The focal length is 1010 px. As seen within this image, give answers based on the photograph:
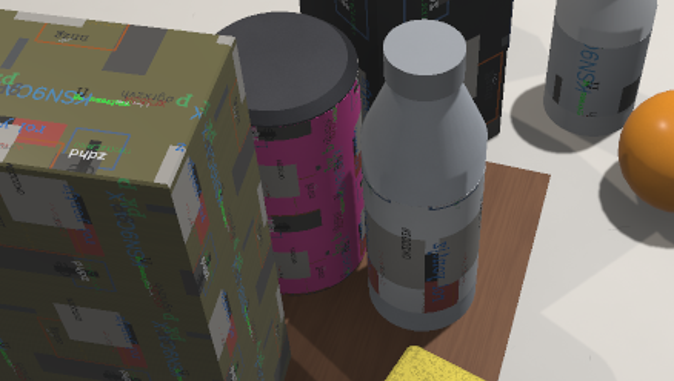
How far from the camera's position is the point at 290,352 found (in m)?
0.453

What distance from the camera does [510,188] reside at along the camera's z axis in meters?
0.512

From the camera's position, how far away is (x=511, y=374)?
444 mm

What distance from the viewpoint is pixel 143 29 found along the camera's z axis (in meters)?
0.316

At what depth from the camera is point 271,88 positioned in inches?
15.49

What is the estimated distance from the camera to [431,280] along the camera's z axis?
1.412 ft

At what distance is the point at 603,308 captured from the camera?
0.463 m
